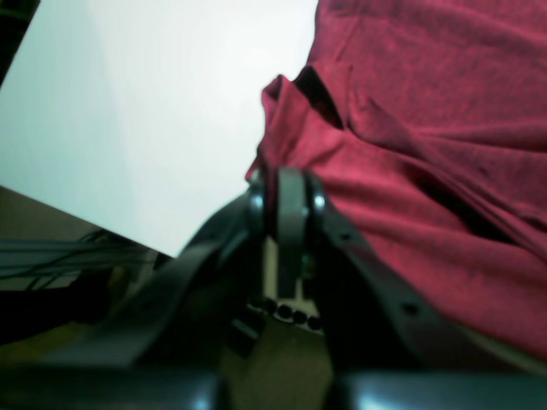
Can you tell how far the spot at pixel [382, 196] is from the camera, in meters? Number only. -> 0.174
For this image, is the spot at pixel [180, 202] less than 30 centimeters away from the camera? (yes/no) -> yes
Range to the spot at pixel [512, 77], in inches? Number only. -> 7.0
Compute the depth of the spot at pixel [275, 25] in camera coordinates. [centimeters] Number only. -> 21.4
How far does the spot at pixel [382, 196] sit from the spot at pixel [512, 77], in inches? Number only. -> 4.1
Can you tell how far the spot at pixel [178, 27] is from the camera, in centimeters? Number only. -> 23.1
